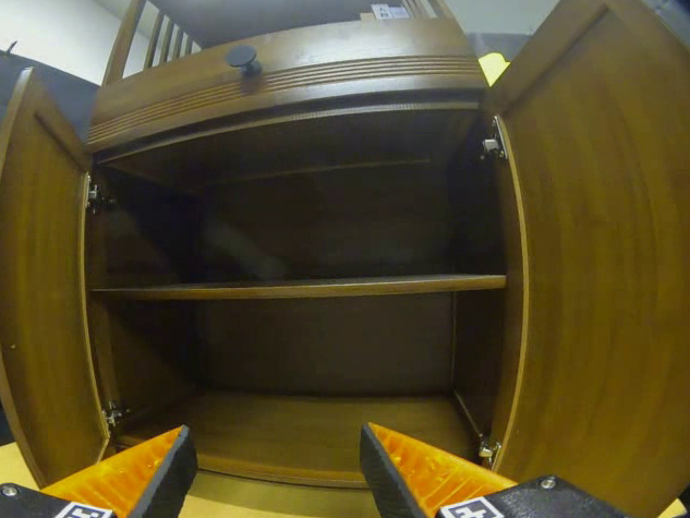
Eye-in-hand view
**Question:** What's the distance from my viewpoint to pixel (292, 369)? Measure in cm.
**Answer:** approx. 71 centimeters

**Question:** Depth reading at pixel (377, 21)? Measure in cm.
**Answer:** approx. 36 centimeters

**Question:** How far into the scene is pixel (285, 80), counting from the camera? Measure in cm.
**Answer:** approx. 37 centimeters

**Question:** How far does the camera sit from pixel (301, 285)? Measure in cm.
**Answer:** approx. 38 centimeters

